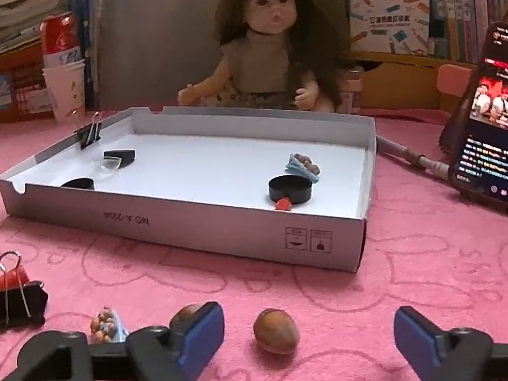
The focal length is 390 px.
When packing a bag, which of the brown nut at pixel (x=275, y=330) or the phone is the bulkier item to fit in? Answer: the phone
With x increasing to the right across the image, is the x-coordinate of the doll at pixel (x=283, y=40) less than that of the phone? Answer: yes
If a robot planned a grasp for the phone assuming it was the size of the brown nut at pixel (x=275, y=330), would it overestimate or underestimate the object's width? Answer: underestimate
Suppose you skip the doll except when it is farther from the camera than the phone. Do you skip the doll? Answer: no
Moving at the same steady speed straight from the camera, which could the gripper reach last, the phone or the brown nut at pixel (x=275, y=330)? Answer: the phone
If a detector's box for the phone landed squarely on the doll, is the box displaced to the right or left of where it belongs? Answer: left
